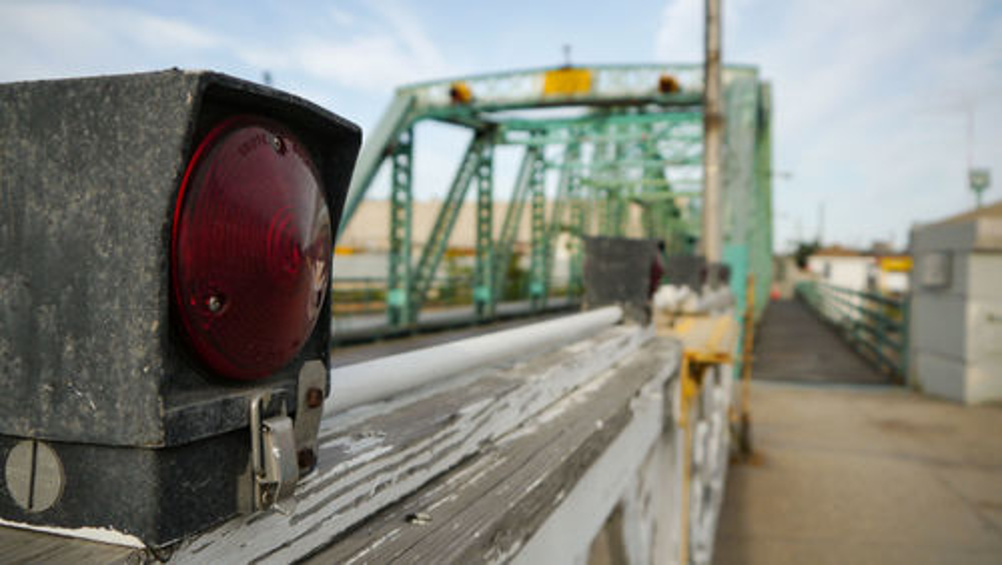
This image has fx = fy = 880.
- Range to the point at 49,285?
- 33.6 cm
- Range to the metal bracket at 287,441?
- 35.0 cm
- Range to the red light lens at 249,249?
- 34.3 cm
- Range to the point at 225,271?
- 34.1 cm
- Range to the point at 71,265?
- 33.5 cm
